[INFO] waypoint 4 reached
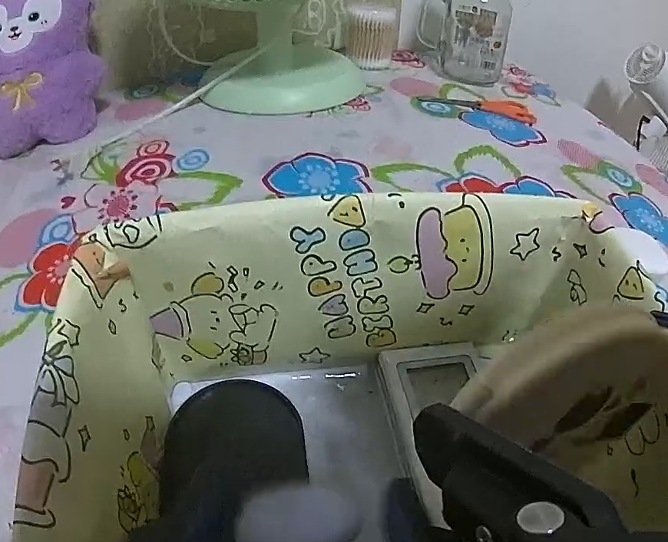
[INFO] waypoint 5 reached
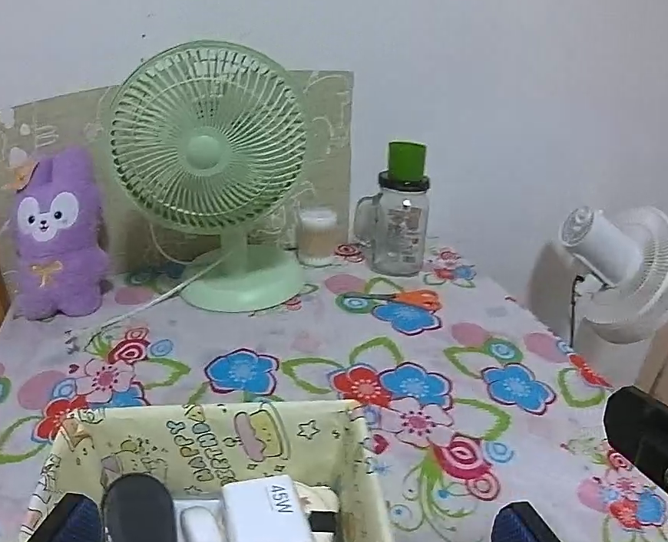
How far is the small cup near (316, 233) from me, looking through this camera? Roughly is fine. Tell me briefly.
Close to 68 cm.
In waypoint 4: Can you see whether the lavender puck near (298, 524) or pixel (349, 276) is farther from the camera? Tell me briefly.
Pixel (349, 276) is the more distant one.
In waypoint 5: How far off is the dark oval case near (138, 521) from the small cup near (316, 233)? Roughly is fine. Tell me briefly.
roughly 49 cm
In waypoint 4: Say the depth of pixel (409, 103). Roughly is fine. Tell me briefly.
Maybe 46 cm.
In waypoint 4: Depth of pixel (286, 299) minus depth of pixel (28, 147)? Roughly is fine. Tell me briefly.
Estimated -22 cm.
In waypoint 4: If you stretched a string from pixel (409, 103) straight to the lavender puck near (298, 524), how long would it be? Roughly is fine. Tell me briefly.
roughly 43 cm
